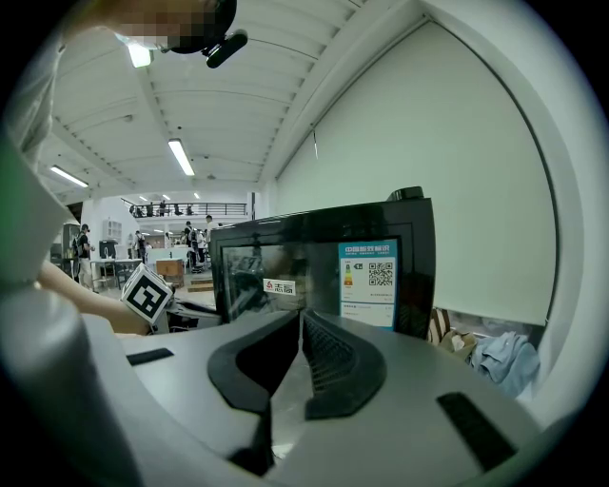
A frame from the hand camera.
Is the distance from the camera to point (236, 281) greater than the distance to point (197, 183)? (yes/no)
No

how far between point (220, 148) and point (332, 305)
In metres, please. Number only.
3.208

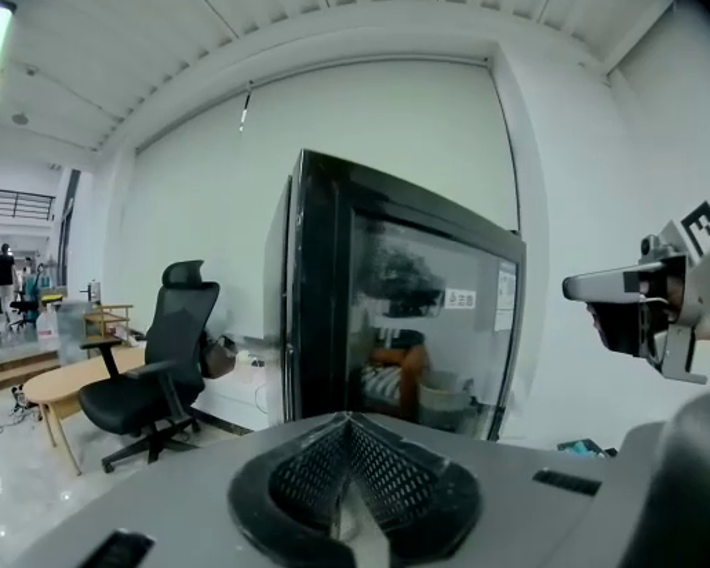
Is the distance from the camera to point (452, 251) greater than the distance to point (261, 239)? (yes/no)
No

how far between point (261, 239) and point (255, 145)
In metres, please. Number only.
0.690

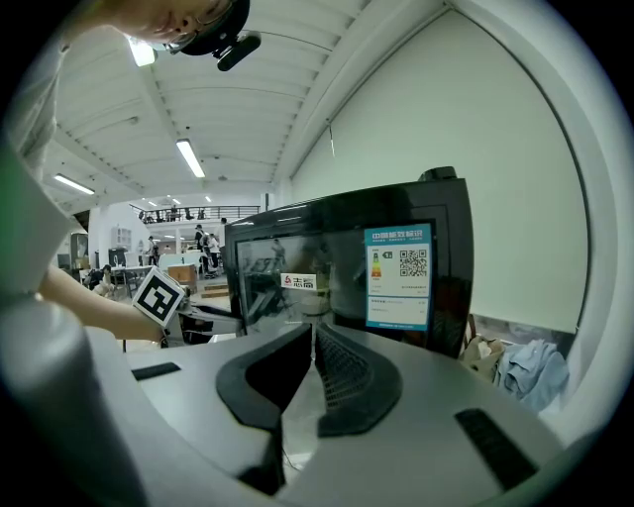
Is the distance from the camera to point (435, 147) greater than the distance to point (297, 151)? (yes/no)
No

how far between point (376, 306) and point (307, 115)
In metres, please. Number only.
2.274

